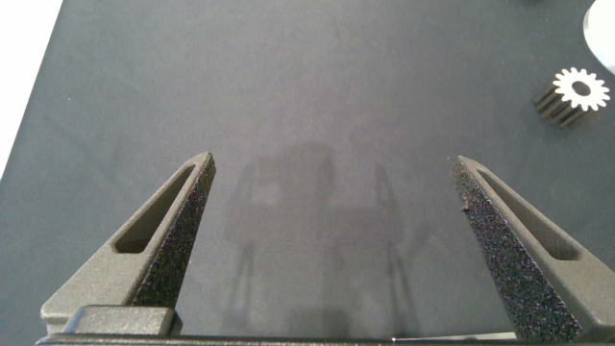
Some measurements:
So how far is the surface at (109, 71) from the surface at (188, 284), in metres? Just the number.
0.214
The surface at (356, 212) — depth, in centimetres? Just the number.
23.8
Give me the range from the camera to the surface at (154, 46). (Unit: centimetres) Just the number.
30.0
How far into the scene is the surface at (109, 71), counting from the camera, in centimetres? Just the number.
28.9
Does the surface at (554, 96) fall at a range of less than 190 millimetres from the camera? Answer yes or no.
no
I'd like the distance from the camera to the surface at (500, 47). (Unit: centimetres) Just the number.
29.7
